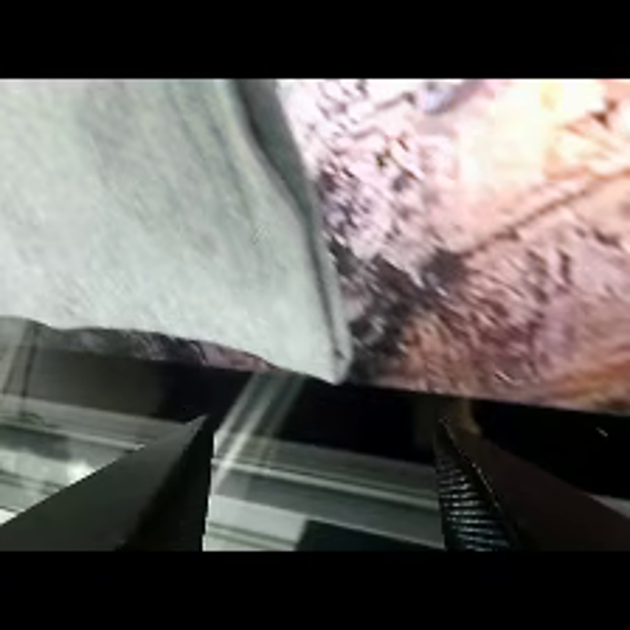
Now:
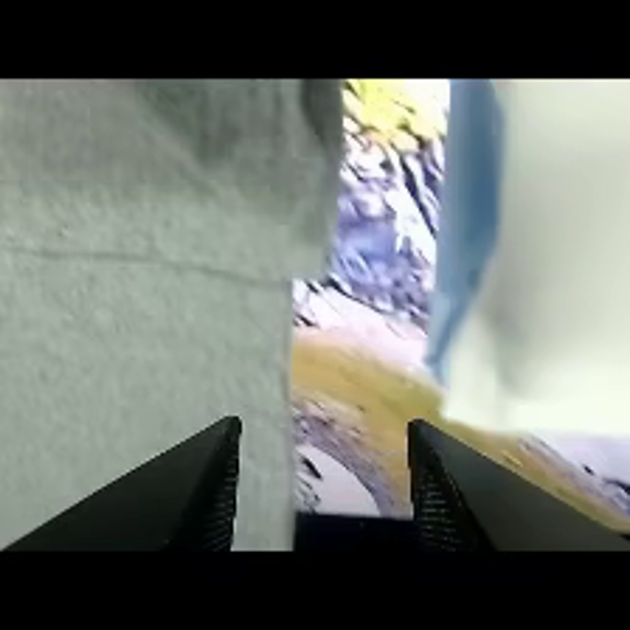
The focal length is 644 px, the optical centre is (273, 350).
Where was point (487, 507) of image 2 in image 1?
on the gripper
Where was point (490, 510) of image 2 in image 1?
on the gripper
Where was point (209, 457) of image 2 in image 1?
on the gripper
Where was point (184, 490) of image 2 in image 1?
on the gripper
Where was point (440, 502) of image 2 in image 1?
on the gripper
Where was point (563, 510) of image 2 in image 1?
on the gripper
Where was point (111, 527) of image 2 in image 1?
on the gripper
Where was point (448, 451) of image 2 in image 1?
on the gripper
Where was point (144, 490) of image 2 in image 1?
on the gripper
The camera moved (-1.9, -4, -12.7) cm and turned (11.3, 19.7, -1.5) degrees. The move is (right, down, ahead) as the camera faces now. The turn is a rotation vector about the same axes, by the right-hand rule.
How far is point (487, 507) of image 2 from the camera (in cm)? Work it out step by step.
In image 1: it moves with the camera, so can't triangulate
Depth by eye: about 12.6 cm
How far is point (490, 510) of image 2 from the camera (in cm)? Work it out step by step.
In image 1: it moves with the camera, so can't triangulate
Depth by eye: about 12.5 cm
